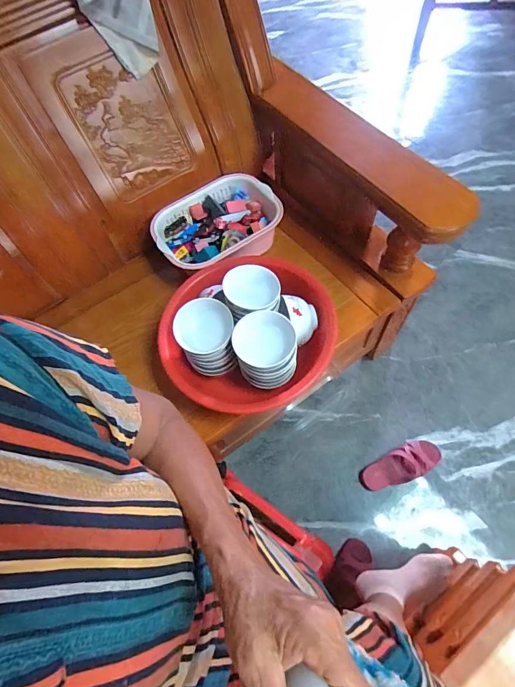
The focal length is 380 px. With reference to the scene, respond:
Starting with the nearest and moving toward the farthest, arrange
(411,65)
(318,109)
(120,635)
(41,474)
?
(41,474), (120,635), (318,109), (411,65)

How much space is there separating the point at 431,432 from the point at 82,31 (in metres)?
1.295

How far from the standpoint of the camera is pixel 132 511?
26.9cm

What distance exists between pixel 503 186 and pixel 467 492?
124.7cm

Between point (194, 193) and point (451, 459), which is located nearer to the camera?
point (194, 193)

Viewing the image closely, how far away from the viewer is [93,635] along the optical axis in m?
0.228

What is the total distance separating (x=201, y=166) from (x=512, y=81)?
1.970m

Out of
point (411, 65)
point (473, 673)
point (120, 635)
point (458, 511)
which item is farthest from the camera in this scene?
point (411, 65)

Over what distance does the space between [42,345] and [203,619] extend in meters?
0.310

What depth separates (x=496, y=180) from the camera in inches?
63.82

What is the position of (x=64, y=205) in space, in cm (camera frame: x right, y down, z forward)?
(-43.0, -30.8, 82.8)

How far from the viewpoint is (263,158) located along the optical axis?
1.087 metres

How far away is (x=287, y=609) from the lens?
0.781 ft

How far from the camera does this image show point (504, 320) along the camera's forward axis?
1299 millimetres

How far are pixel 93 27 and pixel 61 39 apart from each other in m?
0.119

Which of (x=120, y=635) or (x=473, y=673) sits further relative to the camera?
(x=473, y=673)

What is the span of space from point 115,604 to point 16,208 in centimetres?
82.2

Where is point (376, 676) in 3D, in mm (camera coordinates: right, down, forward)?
(87, 245, 291)

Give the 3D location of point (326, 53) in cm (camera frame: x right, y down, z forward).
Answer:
(41.4, -174.4, 225.4)

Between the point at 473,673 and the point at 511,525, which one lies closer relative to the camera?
the point at 473,673

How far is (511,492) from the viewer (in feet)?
3.469

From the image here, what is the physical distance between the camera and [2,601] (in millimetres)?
179

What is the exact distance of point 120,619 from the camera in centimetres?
24.8
